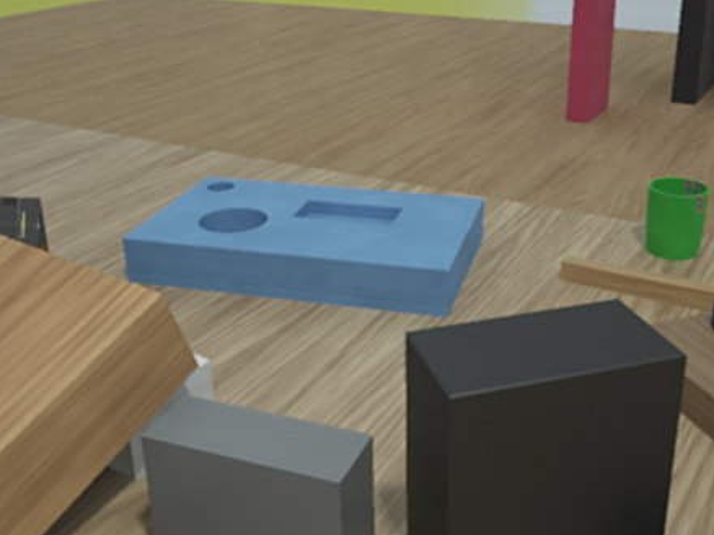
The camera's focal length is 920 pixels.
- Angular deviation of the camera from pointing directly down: 66 deg
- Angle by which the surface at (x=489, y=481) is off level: 90 deg
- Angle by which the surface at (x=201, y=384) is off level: 90 deg
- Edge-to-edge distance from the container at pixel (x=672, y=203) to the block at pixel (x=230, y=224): 0.11 meters
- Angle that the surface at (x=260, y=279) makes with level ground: 90 deg
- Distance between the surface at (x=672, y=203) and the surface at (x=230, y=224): 0.29 meters
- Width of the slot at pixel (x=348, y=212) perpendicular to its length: 0.03 meters
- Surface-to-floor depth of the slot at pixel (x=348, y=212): 0.01 meters
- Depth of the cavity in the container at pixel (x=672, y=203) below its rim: 0.04 meters
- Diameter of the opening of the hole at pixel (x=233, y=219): 0.05 meters
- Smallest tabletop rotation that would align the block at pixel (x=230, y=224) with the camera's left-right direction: 17 deg
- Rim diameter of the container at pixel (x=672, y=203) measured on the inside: 0.04 meters
